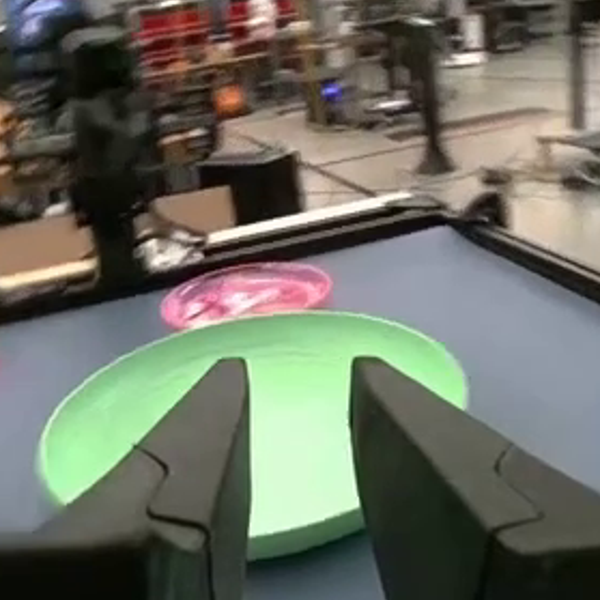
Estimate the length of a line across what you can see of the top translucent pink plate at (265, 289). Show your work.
Real size ≈ 16.8 cm
Edges: (163, 305), (330, 278)
Apparent size = sqrt((330 - 163)^2 + (305 - 278)^2) = 169 px
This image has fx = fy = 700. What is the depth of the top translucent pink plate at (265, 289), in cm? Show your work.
Depth = focal length * real size / apparent size = 700 * 16.8 / 169 = 69.6 cm
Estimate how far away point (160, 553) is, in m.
0.04
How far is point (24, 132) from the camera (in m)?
0.55
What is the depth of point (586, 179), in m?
3.91
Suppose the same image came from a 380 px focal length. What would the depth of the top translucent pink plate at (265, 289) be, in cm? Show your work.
Depth = focal length * real size / apparent size = 380 * 16.8 / 169 = 37.8 cm
